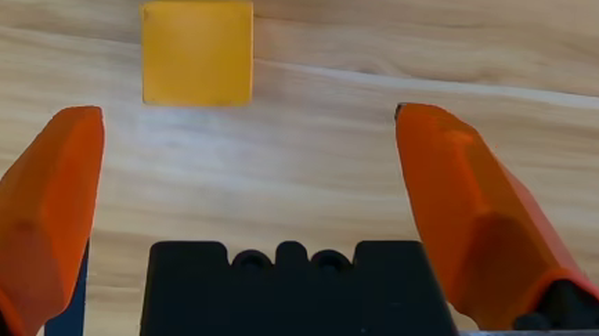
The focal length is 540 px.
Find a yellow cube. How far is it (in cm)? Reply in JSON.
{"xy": [197, 40], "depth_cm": 19.5}
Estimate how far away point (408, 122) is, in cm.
14.3
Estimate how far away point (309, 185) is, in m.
0.252
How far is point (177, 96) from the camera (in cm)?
20.0
